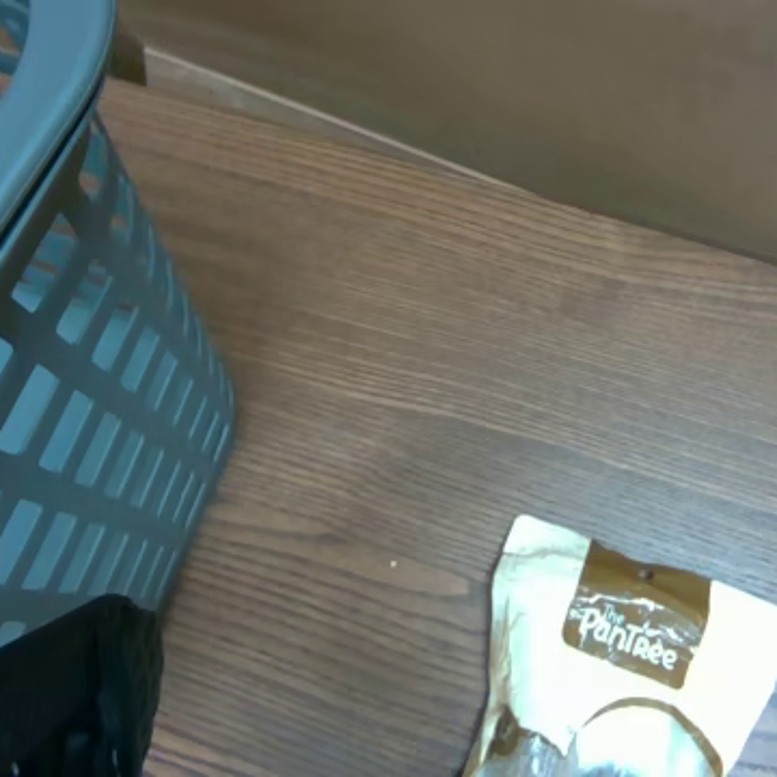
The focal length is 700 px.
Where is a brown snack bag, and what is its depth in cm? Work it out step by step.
Location: (637, 648)
Edges: (490, 645), (772, 687)
Size in pixels = sqrt((772 - 490)^2 + (687 - 645)^2) = 285 px
True size: about 14.8 cm
Depth = focal length * true size / size in pixels = 700 * 14.8 / 285 = 36.4 cm
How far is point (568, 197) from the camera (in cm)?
50.0
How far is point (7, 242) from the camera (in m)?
0.152
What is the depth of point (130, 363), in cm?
24.8
